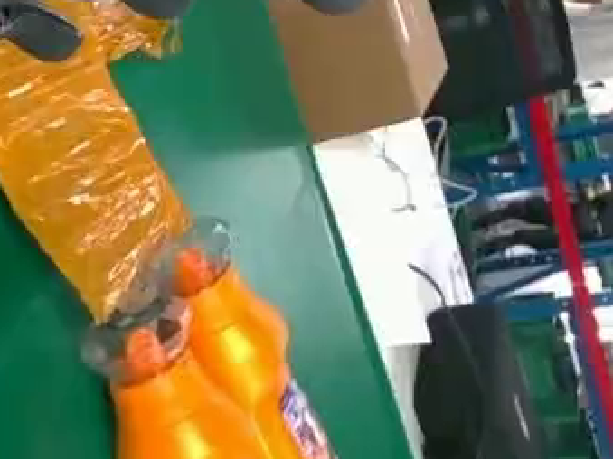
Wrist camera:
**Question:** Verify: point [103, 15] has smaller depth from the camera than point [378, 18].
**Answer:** yes

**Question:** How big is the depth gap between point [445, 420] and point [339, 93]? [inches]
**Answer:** 7.1

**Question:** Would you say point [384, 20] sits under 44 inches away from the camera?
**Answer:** yes

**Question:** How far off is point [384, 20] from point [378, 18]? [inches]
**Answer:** 0.2

